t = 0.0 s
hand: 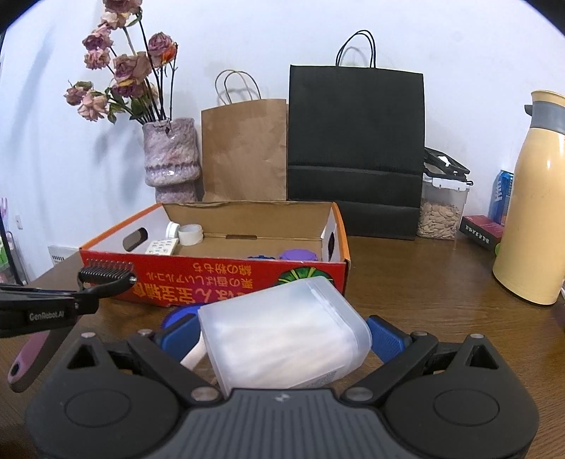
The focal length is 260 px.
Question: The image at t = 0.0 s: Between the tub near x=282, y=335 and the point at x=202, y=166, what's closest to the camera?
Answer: tub near x=282, y=335

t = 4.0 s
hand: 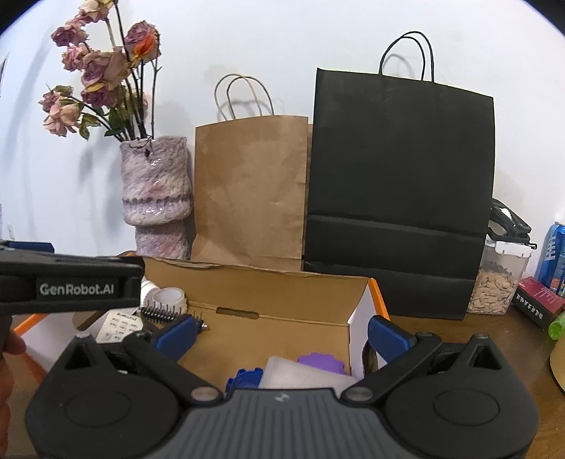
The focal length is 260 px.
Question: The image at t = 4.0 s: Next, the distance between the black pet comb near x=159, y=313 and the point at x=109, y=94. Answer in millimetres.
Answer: 323

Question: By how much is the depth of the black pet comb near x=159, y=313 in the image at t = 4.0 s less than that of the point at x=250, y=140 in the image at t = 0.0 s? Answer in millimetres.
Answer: 216

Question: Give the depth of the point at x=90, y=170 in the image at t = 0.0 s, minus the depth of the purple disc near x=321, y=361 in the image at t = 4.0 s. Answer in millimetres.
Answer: 444

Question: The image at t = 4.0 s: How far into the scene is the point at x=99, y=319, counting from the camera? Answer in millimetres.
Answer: 251

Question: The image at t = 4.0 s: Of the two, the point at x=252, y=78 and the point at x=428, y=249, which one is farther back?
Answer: point at x=252, y=78

